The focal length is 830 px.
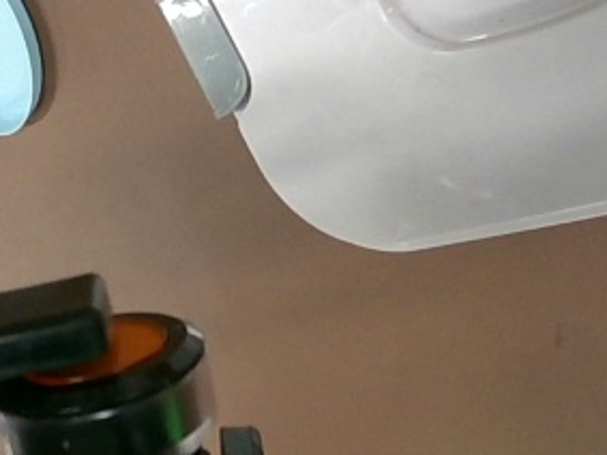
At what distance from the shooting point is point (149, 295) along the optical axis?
0.77m

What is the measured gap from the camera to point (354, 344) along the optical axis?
637 mm

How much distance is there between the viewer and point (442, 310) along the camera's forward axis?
57.1 cm

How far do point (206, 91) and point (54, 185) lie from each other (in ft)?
1.44

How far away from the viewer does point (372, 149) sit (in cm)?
35.8

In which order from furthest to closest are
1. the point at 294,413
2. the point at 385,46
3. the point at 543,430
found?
the point at 294,413 → the point at 543,430 → the point at 385,46

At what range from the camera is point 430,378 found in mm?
610

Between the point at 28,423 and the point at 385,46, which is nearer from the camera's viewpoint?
the point at 28,423

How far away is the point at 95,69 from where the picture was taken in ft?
2.17

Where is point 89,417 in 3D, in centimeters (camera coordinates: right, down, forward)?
(-3.0, 2.6, 11.4)

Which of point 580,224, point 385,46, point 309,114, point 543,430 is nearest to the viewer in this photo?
point 385,46

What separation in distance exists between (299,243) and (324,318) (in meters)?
0.07

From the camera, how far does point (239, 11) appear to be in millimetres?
355

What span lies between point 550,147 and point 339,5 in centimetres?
9.6

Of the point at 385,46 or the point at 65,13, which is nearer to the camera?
the point at 385,46

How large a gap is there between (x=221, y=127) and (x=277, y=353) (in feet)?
0.66

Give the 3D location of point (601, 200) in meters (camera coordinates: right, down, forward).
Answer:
(0.105, -0.010, 0.313)

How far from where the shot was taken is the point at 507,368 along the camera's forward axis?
564mm

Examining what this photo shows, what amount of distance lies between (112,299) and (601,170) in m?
0.59

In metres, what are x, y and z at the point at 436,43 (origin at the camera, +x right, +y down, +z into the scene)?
(0.049, -0.069, 0.315)

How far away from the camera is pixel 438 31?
31.1cm

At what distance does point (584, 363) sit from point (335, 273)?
0.17 meters

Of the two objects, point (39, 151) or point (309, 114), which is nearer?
point (309, 114)
